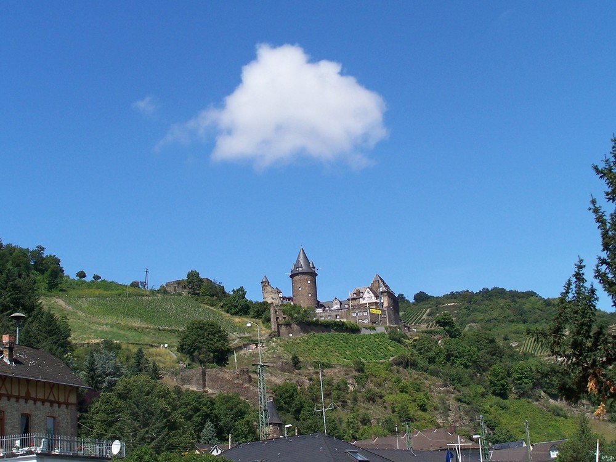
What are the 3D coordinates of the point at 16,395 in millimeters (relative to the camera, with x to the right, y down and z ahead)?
(-11929, 6739, 31844)

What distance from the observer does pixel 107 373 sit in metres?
55.8

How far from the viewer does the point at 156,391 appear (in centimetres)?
5234

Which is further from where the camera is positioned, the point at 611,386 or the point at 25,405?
the point at 25,405

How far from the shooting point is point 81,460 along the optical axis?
24.4 m

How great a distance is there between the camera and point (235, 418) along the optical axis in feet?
211

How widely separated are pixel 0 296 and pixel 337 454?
37.9 metres

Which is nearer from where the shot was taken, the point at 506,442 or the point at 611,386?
the point at 611,386

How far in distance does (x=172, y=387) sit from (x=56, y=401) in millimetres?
37506

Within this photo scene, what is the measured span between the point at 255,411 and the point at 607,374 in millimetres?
52295

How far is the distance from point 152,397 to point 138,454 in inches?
1017

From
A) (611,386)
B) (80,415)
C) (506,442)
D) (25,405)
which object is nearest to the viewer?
(611,386)

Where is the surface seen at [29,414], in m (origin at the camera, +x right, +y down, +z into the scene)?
(-11.60, 7.64, 32.47)

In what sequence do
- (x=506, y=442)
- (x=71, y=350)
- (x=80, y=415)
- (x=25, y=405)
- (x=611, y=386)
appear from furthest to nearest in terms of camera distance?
1. (x=506, y=442)
2. (x=71, y=350)
3. (x=80, y=415)
4. (x=25, y=405)
5. (x=611, y=386)

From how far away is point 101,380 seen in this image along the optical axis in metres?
54.9

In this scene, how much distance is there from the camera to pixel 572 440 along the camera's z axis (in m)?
56.4

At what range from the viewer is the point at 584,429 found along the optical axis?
57375 mm

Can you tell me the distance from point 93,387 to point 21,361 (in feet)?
67.8

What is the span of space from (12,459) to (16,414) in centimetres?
918

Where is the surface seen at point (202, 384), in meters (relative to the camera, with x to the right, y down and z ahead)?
(-10.22, 14.89, 75.75)

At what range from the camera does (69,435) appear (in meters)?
34.8

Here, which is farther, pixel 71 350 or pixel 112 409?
pixel 71 350

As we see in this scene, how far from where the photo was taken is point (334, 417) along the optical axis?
73125mm
